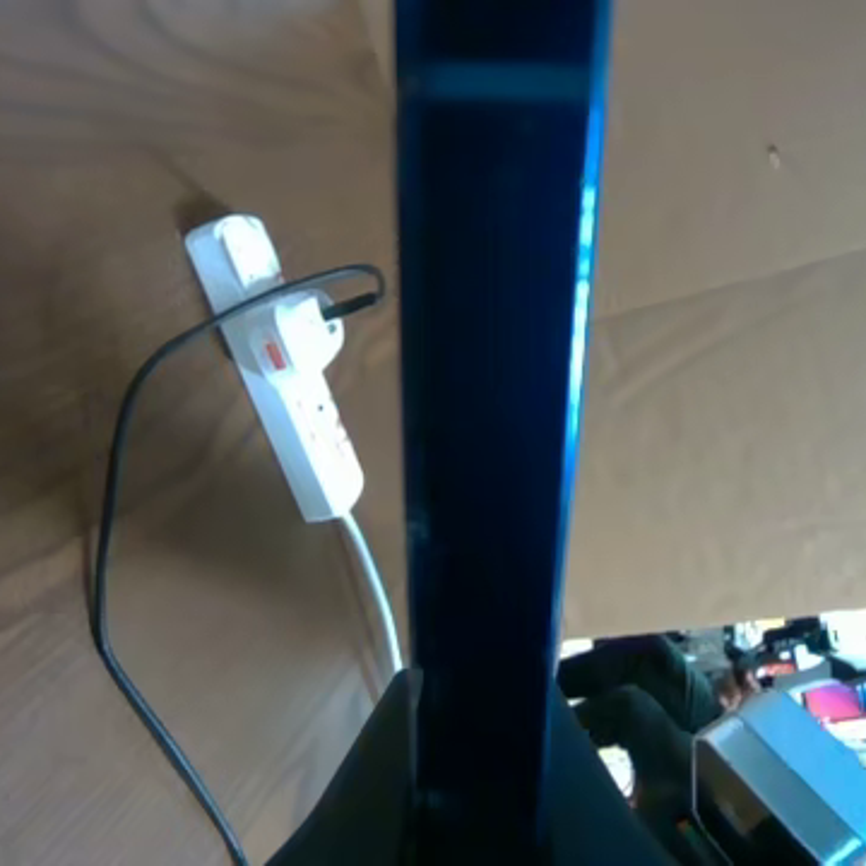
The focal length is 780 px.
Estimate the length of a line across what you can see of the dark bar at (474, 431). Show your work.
True span ≈ 1.1 cm
Edge pixels: (405, 431), (576, 431)
Apparent span = 576 − 405 = 171 px
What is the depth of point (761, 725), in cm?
16.6
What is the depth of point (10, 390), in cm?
34.7
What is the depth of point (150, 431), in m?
0.421
